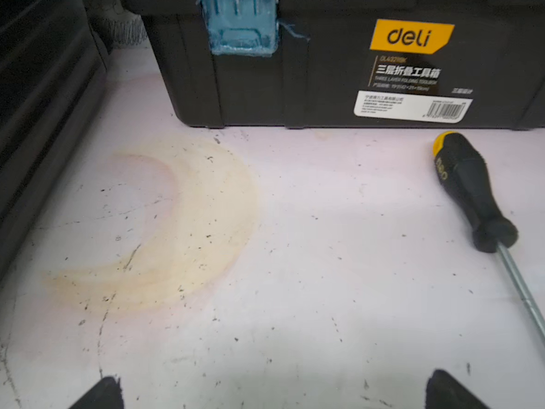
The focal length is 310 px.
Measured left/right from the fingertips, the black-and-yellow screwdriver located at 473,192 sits 12.4 cm to the right.
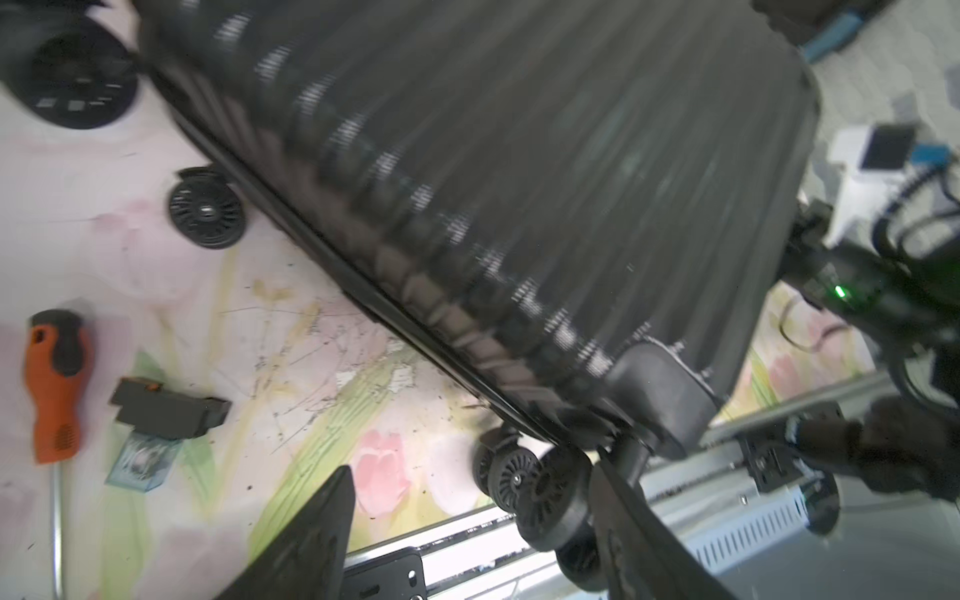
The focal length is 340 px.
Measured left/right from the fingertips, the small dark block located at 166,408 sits 23.7 cm to the left.
